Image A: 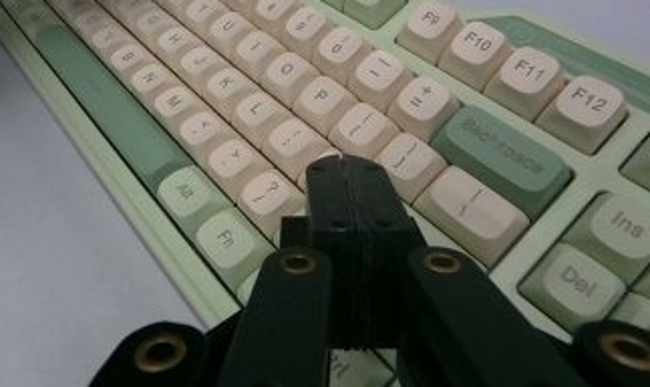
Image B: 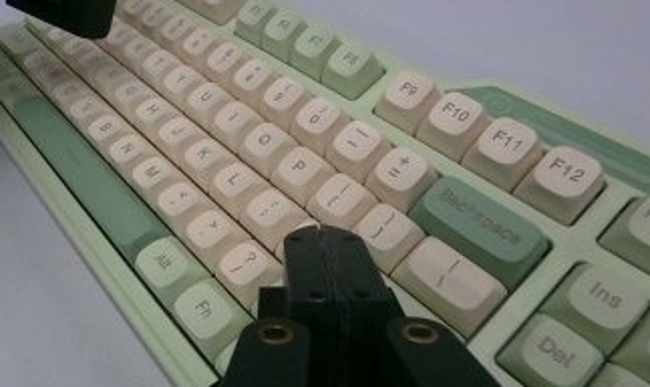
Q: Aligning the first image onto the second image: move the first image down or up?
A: down
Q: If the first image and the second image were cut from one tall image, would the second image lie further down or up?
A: up
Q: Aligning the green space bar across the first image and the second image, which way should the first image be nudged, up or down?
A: down
